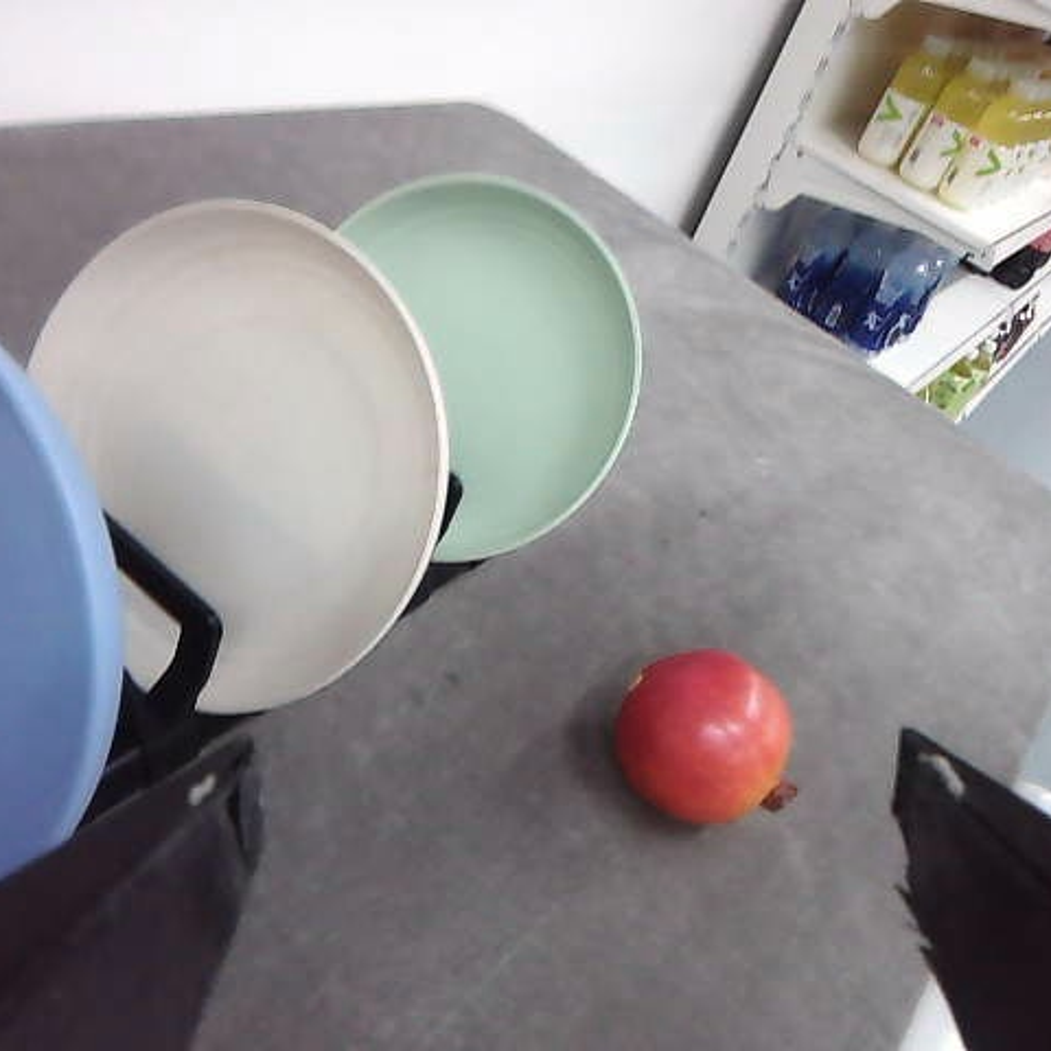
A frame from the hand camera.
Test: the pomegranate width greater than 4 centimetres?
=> yes
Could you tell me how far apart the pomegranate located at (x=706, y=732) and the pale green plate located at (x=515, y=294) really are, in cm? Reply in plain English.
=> 25.3 centimetres or so.
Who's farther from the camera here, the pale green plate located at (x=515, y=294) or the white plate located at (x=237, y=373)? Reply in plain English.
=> It would be the pale green plate.
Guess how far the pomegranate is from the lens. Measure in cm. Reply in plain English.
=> Maybe 44.6 centimetres.
